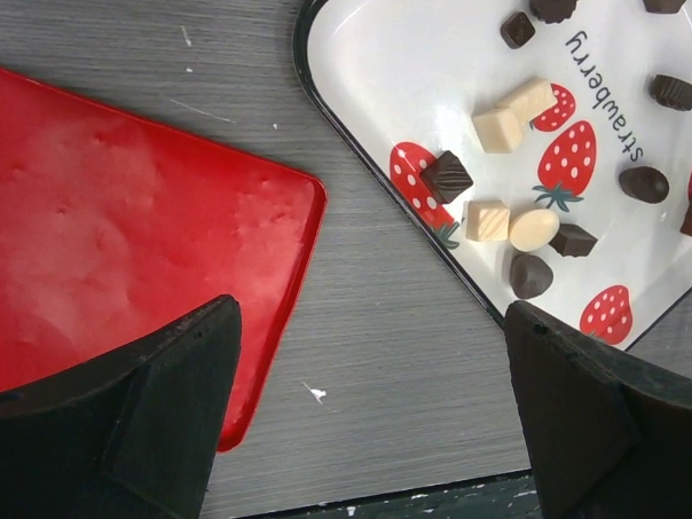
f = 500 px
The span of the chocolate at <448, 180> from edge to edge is 3 cm.
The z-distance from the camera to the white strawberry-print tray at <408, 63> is 30 cm.
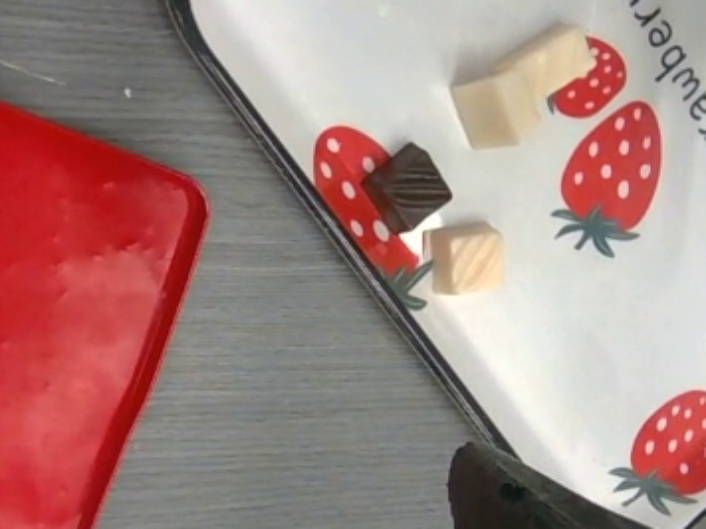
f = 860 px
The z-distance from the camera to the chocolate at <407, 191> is 33 cm.
